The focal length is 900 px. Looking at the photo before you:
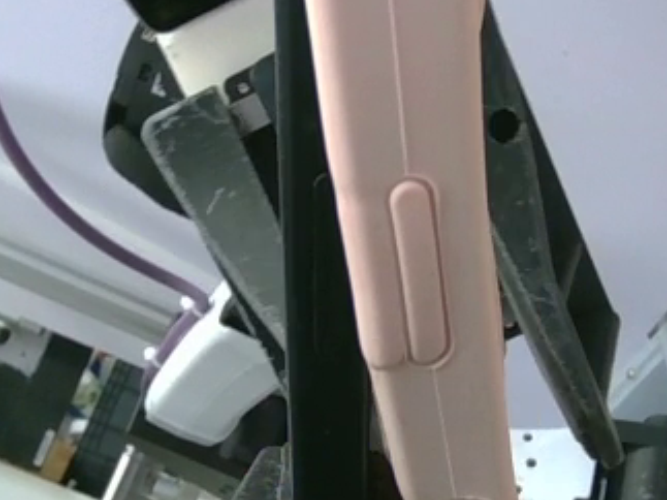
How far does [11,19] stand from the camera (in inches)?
31.98

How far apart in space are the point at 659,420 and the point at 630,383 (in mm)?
321

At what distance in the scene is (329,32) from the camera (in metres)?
0.072

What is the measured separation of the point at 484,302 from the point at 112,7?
752mm

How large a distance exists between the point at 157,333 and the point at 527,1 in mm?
435

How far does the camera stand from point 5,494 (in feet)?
9.549

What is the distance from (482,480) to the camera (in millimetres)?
88

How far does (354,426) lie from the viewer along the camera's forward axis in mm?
93

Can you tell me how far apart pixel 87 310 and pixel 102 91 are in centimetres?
20.0

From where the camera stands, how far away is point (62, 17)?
0.797 meters

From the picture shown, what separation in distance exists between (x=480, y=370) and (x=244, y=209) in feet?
0.464

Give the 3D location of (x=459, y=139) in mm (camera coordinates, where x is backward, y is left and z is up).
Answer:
(-76, -10, 9)

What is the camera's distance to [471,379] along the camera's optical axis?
0.084 metres

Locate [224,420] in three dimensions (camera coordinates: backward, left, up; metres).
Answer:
(-0.538, 0.067, -0.104)

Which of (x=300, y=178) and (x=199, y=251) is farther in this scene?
(x=199, y=251)

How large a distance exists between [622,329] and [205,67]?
66.8cm

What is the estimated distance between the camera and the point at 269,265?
214 mm

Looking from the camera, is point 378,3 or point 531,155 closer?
point 378,3

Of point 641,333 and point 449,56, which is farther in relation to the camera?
point 641,333

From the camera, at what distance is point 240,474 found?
573 millimetres

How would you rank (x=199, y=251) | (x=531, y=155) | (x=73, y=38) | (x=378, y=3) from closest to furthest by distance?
(x=378, y=3) → (x=531, y=155) → (x=73, y=38) → (x=199, y=251)

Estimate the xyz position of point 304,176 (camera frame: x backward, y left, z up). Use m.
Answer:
(-0.084, 0.003, 0.007)

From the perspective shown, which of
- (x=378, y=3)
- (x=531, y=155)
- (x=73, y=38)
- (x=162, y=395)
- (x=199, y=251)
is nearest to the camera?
(x=378, y=3)
